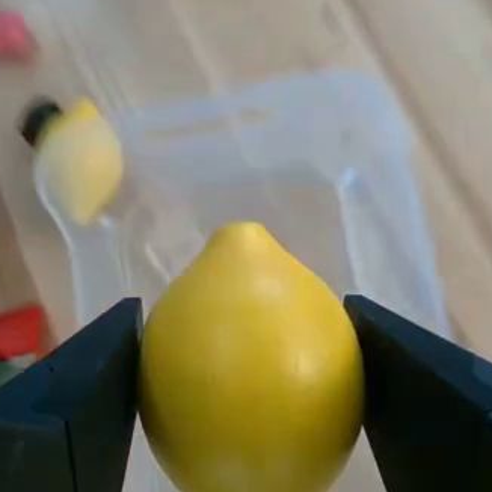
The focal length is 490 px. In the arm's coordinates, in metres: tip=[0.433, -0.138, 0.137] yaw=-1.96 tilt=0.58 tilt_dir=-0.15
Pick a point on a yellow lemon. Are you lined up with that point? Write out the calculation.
Yellow lemon: pixel (249, 358)
Going straight down, the gripper lands at: (249, 317)
Offset right in the image ≈ 0.002 m
Offset up in the image ≈ -0.007 m
Image right, in the arm's axes = (cos(yaw), sin(yaw)) = (cos(-1.96), sin(-1.96)) = (-0.379, -0.925)
Image up, in the arm's axes = (-sin(yaw), cos(yaw)) = (0.925, -0.379)
Move = offset right * image right + offset up * image up = 0.002 * (-0.379, -0.925) + (-0.007) * (0.925, -0.379) = (-0.007, 0.001) m
New position = tip + move = (0.433, -0.138) + (-0.007, 0.001) = (0.426, -0.137) m
Length of the move = sqrt((-0.007)^2 + 0.001^2) = 0.007 m
Lined up (within 0.02 m)? 0.007 < 0.02, so yes
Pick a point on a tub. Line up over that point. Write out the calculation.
Tub: pixel (373, 221)
Going straight down, the gripper lands at: (249, 317)
Offset right in the image ≈ 0.057 m
Offset up in the image ≈ 0.055 m
Image right, in the arm's axes = (cos(yaw), sin(yaw)) = (cos(-1.96), sin(-1.96)) = (-0.379, -0.925)
Image up, in the arm's axes = (-sin(yaw), cos(yaw)) = (0.925, -0.379)
Move = offset right * image right + offset up * image up = 0.057 * (-0.379, -0.925) + 0.055 * (0.925, -0.379) = (0.029, -0.074) m
New position = tip + move = (0.433, -0.138) + (0.029, -0.074) = (0.462, -0.212) m
Length of the move = sqrt(0.029^2 + (-0.074)^2) = 0.079 m
Already lined up (within 0.02 m)? 0.079 >= 0.02, so no
